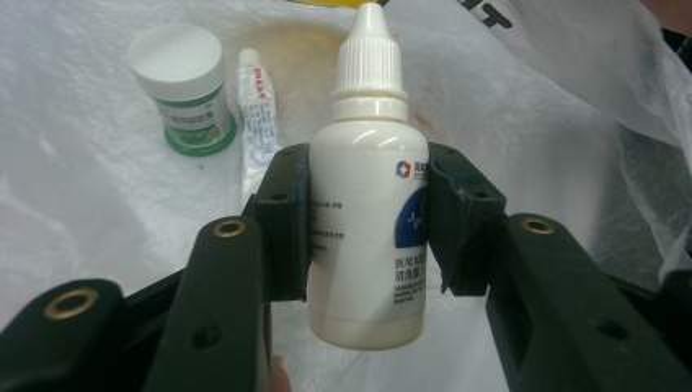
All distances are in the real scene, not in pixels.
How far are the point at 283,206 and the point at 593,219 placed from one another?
0.721 feet

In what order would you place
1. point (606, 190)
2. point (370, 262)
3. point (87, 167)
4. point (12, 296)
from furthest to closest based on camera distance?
point (606, 190), point (87, 167), point (12, 296), point (370, 262)

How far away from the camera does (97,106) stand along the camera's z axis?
7.89 inches

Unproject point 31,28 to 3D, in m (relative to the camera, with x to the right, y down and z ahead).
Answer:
(-0.197, -0.105, 0.221)

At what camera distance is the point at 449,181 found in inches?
2.78

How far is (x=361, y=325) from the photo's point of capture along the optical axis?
0.257 feet

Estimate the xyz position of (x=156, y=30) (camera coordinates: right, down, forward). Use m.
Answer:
(-0.090, -0.078, 0.166)

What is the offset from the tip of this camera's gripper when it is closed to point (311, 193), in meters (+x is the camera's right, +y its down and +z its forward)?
(-0.013, 0.004, -0.025)

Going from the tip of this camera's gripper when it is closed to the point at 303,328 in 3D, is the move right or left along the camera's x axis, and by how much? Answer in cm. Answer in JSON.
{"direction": "left", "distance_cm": 2.4}

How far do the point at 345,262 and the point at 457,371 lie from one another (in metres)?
0.12

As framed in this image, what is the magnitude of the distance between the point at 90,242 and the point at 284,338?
10.2 cm

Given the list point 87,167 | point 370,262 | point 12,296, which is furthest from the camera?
point 87,167

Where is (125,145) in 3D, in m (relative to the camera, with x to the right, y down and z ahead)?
(-0.120, -0.027, 0.191)

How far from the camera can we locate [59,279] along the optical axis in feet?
0.51

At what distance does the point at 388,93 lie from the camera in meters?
0.08

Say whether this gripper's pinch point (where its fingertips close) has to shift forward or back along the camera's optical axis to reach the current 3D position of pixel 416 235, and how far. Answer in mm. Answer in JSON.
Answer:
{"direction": "back", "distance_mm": 29}

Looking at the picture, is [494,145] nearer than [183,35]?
No

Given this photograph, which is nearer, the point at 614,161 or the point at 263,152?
the point at 263,152

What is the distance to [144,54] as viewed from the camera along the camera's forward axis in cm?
15.7

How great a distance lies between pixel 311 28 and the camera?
0.26 m

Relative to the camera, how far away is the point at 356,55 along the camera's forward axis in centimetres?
8.2

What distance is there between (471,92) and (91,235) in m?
0.25

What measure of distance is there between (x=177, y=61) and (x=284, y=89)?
0.261 feet

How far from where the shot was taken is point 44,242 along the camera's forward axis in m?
0.16

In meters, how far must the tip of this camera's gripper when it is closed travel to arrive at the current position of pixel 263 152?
0.10

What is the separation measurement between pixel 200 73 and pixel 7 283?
0.403 feet

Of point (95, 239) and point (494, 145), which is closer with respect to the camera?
point (95, 239)
